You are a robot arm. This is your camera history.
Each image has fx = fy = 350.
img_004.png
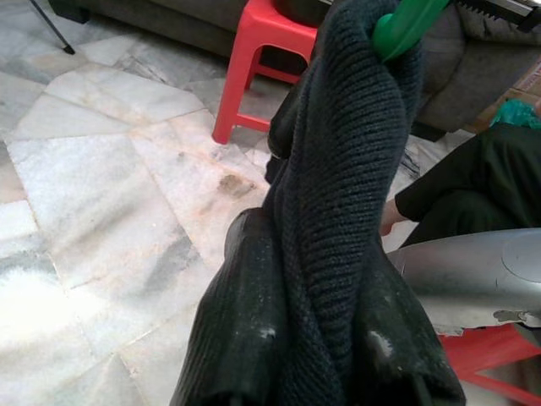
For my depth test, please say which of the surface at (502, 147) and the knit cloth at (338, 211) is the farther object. surface at (502, 147)
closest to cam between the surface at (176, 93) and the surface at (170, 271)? surface at (170, 271)
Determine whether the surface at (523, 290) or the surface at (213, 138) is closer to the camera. surface at (523, 290)
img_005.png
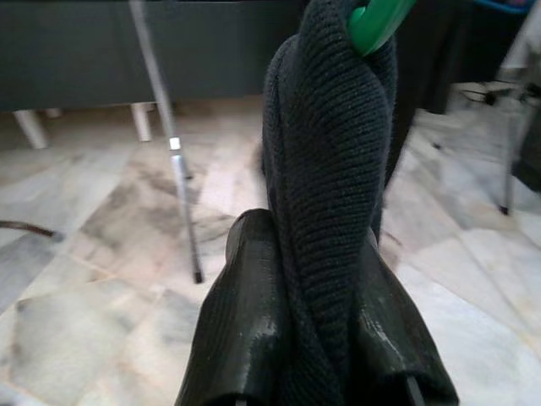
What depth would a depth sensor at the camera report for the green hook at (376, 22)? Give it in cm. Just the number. 5.5
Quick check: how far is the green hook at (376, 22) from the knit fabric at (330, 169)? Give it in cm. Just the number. 2.5
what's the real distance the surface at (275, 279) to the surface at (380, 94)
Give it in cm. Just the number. 3.8
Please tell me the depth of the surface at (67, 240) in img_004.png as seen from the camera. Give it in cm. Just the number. 85.9
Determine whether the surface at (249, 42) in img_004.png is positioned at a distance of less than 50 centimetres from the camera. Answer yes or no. No
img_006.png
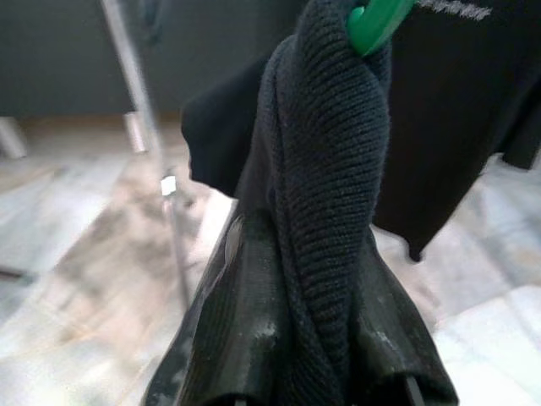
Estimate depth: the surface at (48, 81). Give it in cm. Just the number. 86.4
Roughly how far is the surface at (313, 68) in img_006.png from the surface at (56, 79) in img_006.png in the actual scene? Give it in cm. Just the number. 102.3
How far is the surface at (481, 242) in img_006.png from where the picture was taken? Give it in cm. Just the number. 102.7
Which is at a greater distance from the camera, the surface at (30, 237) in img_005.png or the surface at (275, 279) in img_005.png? surface at (30, 237) in img_005.png
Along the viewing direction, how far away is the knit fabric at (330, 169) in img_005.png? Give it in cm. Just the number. 6.0
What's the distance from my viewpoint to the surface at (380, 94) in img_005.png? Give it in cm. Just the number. 6.0
